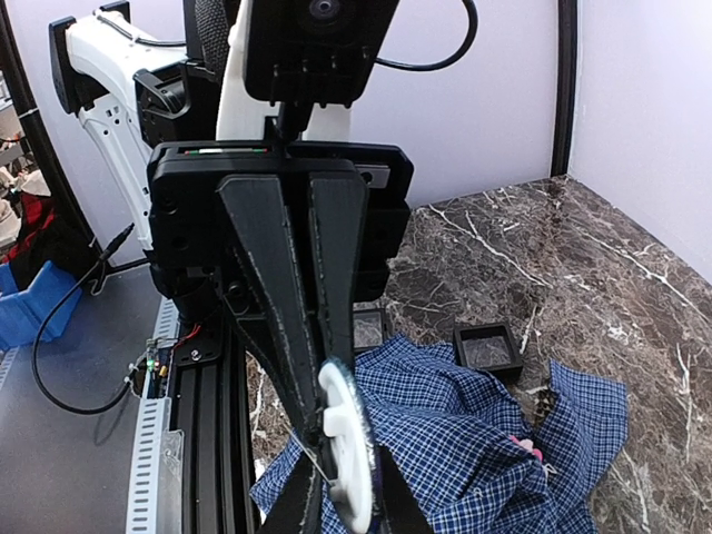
Operator: Depth reading at the point at 353,139, in millimeters?
Robot: The depth is 638 millimetres.
Operator: does the camera sit more than 200 millimetres from the point at 183,288
Write 1 for yes and 0 for no.
Robot: 1
Operator: Please tell me the depth of the point at 604,493 as seen from the camera. [millimeters]
Robot: Roughly 258 millimetres from the viewpoint.
Operator: i need the depth for the point at 330,100
[millimeters]
Robot: Estimated at 98 millimetres.
